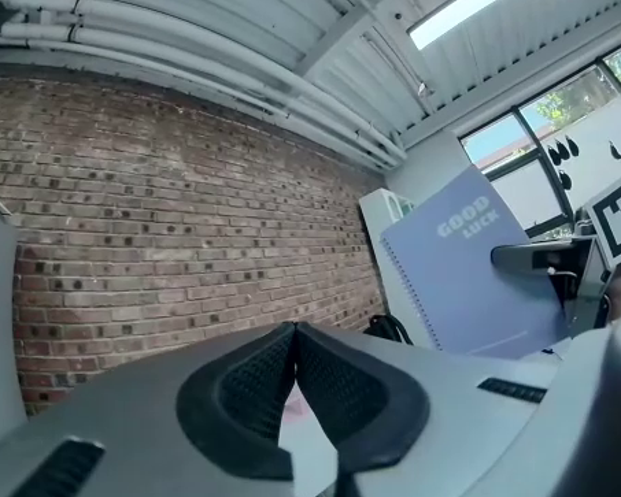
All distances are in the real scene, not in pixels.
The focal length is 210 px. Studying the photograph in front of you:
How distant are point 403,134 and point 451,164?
31.72 inches

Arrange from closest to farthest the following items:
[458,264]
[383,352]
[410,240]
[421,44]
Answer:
1. [383,352]
2. [458,264]
3. [410,240]
4. [421,44]

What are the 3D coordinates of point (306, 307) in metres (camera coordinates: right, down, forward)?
(-0.023, 0.359, 1.251)

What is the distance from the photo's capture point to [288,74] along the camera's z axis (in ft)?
3.56

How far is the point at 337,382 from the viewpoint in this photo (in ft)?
0.27

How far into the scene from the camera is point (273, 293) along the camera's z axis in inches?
43.95

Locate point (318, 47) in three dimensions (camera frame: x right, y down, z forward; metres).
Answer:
(0.096, -1.549, 1.164)

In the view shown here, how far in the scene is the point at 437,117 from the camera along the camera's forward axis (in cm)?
224.7

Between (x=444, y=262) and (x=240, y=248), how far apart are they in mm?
953

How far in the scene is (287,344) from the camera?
0.10 m

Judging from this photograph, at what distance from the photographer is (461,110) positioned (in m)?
2.03

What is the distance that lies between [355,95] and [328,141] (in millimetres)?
593

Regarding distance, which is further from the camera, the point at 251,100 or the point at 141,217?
the point at 251,100

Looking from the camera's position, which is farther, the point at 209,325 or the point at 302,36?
the point at 302,36

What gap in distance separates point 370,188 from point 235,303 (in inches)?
83.86

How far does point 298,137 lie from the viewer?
5.644ft

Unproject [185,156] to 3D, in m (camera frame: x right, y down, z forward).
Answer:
(-0.677, -0.488, 0.934)

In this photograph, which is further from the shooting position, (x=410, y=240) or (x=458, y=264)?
(x=410, y=240)

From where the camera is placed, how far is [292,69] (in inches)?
54.01

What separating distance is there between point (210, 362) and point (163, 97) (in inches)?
59.93

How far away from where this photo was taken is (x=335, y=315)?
140.1 centimetres

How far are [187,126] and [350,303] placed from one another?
163.3 cm

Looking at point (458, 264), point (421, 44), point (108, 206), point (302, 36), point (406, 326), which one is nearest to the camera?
point (458, 264)
